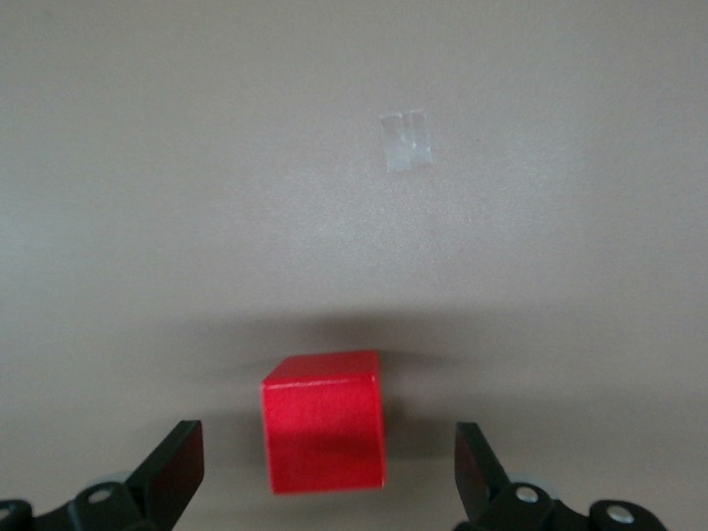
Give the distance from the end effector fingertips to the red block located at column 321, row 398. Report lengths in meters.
0.013
